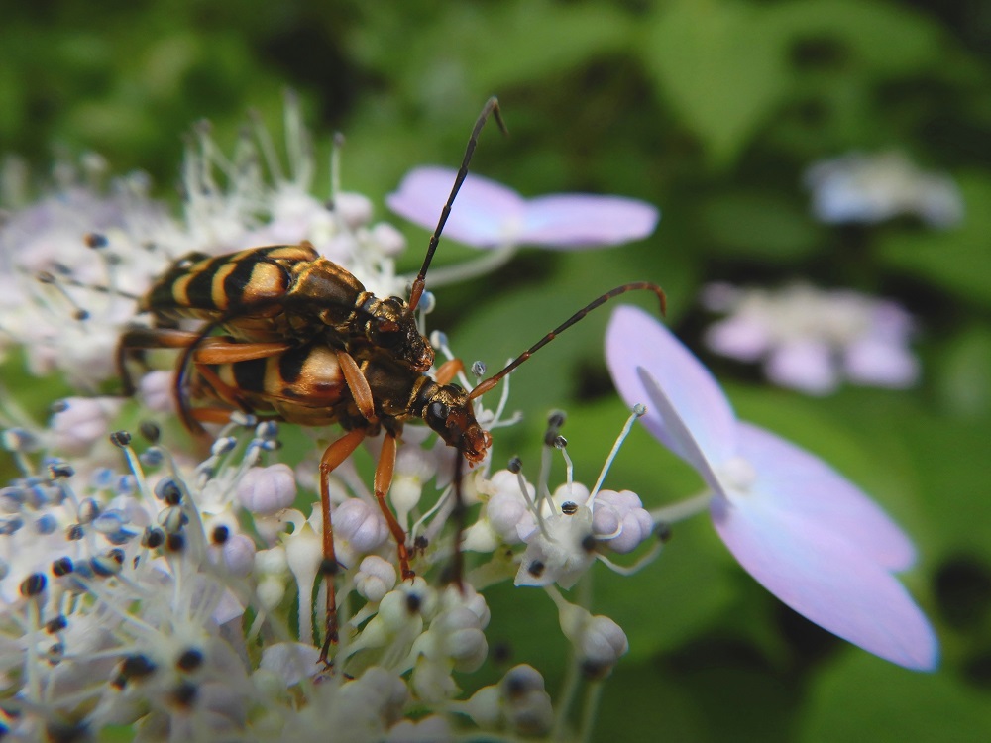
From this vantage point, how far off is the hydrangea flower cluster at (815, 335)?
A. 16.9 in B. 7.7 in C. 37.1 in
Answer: A.
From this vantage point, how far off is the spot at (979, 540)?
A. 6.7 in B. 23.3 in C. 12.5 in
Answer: C.
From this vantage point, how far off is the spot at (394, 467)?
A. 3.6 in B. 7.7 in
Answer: B.
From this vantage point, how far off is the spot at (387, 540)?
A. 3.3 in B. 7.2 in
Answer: B.
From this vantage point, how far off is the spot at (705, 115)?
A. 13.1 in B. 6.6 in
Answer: A.
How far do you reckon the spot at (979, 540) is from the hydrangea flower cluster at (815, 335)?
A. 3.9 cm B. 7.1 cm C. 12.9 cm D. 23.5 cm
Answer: C.
